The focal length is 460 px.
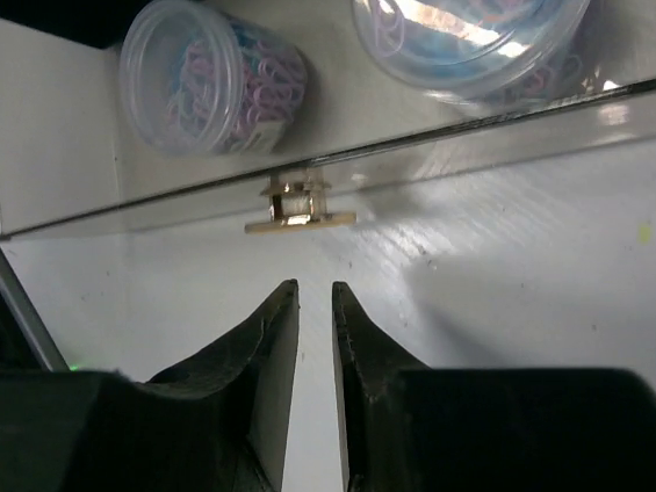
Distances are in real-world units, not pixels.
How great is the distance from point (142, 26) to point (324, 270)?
12.6cm

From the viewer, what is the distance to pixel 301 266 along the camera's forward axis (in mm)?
214

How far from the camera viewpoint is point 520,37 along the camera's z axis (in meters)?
0.113

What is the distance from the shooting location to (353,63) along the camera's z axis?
194 mm

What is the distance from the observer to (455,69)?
0.122 m

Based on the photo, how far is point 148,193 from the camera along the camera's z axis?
0.274 m

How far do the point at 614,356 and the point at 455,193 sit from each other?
0.076 metres

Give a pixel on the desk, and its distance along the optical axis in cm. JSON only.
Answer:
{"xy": [530, 301], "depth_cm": 16.0}

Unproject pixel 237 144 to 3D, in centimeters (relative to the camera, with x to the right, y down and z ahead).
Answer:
(-3.6, -4.1, 18.3)

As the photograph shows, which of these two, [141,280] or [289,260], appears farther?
[141,280]

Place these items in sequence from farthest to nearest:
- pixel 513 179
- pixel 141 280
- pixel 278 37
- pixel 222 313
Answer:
pixel 141 280 → pixel 222 313 → pixel 278 37 → pixel 513 179

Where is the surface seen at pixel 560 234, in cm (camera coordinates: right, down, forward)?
(7.9, -0.4, 15.4)

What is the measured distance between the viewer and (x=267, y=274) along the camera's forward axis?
0.225 m

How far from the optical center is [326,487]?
211 millimetres

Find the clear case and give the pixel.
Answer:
(65, 185)

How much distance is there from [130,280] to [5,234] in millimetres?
179

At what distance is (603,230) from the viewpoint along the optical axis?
5.79 inches

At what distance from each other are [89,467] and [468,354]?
159 mm

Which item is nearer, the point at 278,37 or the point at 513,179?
the point at 513,179
